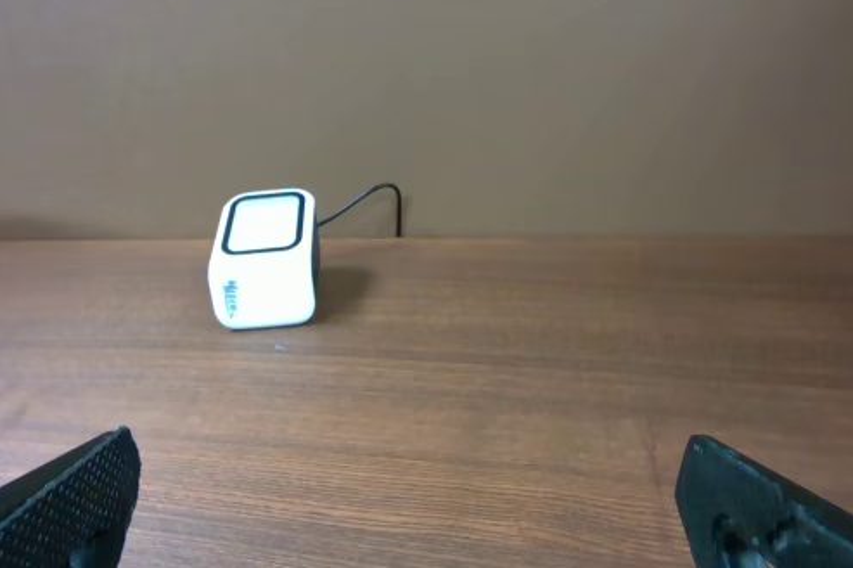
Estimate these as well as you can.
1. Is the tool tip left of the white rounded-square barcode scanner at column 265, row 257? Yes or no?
no
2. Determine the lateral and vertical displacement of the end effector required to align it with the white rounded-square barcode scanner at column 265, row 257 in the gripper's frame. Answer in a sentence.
The sideways and vertical offset from the gripper's axis to the white rounded-square barcode scanner at column 265, row 257 is 12.5 cm left and 13.1 cm down.
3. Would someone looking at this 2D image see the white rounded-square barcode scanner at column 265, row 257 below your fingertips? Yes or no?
No.
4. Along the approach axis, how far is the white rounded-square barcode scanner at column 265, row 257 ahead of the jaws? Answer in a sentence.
Along where the gripper points, the separation between its tips and the white rounded-square barcode scanner at column 265, row 257 is 36.6 cm.
